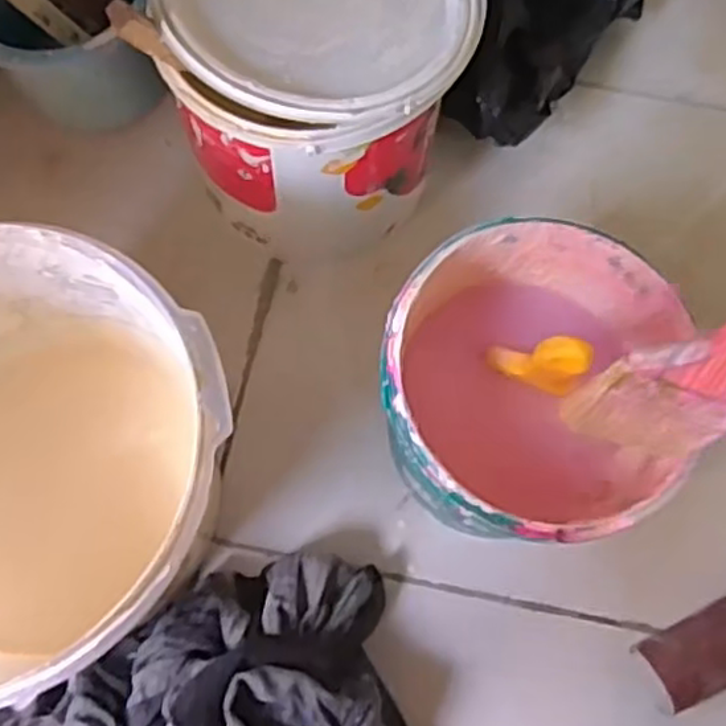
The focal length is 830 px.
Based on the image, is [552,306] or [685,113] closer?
[552,306]

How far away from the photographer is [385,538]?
1.790 feet

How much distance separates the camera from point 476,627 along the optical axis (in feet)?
1.771

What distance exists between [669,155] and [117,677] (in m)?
0.506

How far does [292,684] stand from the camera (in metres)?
0.456

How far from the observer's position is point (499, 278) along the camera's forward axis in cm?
50.3

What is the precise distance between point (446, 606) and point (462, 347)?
165 millimetres

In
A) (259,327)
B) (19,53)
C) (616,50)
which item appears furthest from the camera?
(616,50)

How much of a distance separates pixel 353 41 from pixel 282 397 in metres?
0.248

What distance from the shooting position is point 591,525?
0.412 meters

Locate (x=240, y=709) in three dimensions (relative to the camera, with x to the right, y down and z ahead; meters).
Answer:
(-0.062, 0.172, 0.450)

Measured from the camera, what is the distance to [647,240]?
23.07 inches

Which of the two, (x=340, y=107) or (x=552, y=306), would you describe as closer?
(x=340, y=107)

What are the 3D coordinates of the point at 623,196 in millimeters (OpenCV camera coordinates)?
(193, -124, 605)

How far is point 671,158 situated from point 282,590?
411mm

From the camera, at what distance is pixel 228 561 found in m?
0.539

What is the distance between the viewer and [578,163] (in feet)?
2.031

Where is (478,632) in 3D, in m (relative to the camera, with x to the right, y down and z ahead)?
(0.071, 0.162, 0.539)

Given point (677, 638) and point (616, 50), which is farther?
point (616, 50)

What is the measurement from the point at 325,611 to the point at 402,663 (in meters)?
0.068

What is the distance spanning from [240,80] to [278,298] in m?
0.216

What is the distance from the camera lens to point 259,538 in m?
0.546

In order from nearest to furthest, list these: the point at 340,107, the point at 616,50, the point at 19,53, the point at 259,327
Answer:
the point at 340,107 → the point at 19,53 → the point at 259,327 → the point at 616,50
